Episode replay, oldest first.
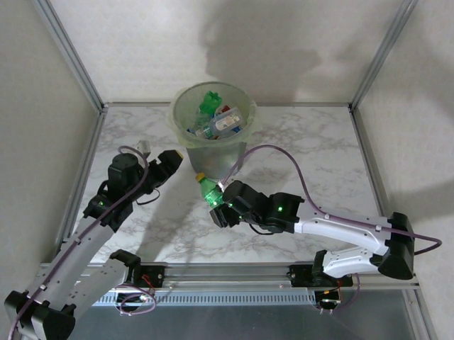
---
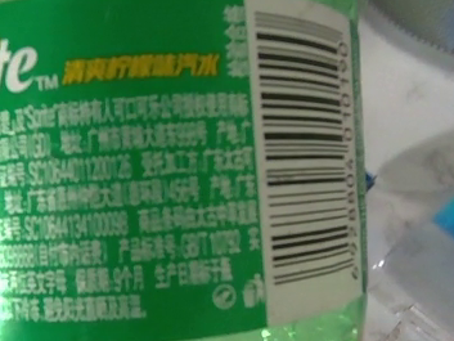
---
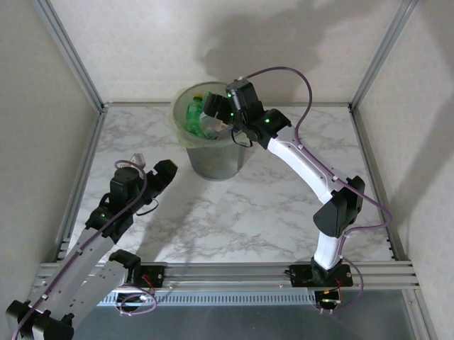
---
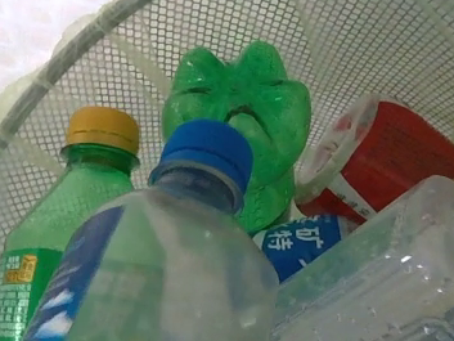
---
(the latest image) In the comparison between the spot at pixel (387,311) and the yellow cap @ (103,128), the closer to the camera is the spot at pixel (387,311).
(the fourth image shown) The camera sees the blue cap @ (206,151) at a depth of 5.8 inches.
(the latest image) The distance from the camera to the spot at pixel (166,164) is 5.8 inches.
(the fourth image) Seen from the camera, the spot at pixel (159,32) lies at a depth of 8.5 inches.
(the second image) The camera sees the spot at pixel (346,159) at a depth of 3.0 inches.
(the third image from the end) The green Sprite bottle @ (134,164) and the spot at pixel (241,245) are 0.7 inches apart.
